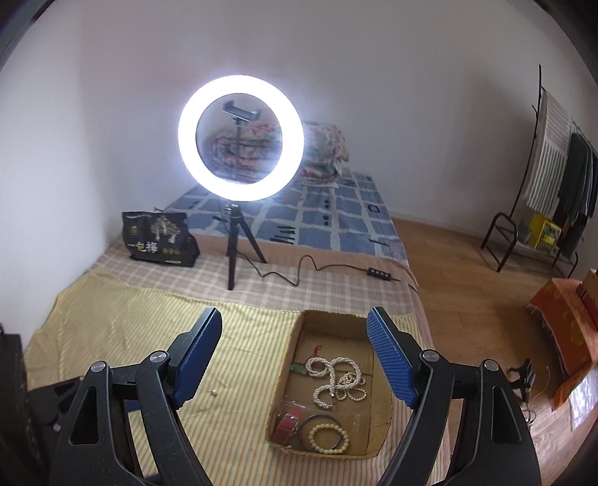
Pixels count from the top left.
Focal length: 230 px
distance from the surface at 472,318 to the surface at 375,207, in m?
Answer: 0.784 m
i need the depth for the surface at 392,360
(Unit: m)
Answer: 0.081 m
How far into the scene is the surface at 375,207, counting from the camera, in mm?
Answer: 1070 mm
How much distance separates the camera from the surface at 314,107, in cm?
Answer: 136.1 cm
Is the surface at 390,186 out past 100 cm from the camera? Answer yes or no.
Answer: yes
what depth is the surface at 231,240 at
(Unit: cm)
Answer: 52.4 cm
